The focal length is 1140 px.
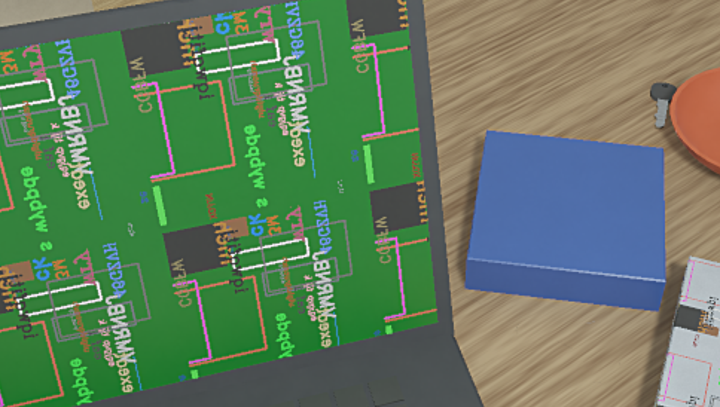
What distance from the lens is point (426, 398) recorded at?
606mm

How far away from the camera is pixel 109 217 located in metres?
0.56

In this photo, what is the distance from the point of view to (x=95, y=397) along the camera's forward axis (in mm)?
599

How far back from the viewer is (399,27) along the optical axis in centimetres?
56.1

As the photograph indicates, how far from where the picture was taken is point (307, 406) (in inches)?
23.76

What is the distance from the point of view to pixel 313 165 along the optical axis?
578 millimetres

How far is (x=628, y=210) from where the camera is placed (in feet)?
2.23

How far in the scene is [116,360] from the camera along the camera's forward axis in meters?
0.59

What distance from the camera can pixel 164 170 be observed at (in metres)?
0.56
